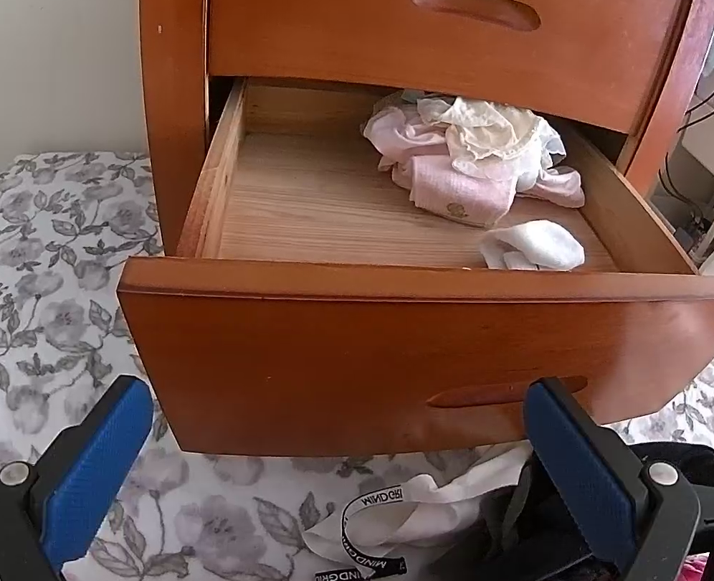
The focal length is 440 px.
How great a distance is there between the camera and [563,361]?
0.688ft

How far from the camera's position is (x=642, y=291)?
183 mm

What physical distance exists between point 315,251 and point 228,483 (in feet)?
0.73

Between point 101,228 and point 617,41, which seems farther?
point 101,228

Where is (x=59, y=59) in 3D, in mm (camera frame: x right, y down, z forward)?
(-497, -376, 533)

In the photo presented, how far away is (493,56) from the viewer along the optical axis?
281 mm

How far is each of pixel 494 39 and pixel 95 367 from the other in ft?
1.57

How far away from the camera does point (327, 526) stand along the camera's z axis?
0.32 meters

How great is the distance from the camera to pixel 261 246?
31.1cm

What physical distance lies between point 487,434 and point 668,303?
0.14 m

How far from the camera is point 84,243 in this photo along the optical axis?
20.03 inches

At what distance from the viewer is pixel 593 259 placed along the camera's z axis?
0.37m

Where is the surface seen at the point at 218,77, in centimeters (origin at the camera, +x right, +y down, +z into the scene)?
(-10.7, -16.4, 29.9)

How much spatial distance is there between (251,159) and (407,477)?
326 millimetres

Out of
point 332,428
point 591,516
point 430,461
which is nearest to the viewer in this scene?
point 591,516

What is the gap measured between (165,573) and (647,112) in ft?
1.92

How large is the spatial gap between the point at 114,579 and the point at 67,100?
0.72 meters

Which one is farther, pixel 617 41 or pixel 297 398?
pixel 617 41

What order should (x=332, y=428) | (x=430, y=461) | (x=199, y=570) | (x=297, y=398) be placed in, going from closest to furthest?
1. (x=297, y=398)
2. (x=332, y=428)
3. (x=199, y=570)
4. (x=430, y=461)

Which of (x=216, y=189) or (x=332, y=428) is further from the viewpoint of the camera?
(x=216, y=189)

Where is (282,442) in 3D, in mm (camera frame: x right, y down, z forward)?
(-42, 88, 240)

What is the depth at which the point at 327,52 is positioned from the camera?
27.2cm

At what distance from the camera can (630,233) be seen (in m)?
0.34
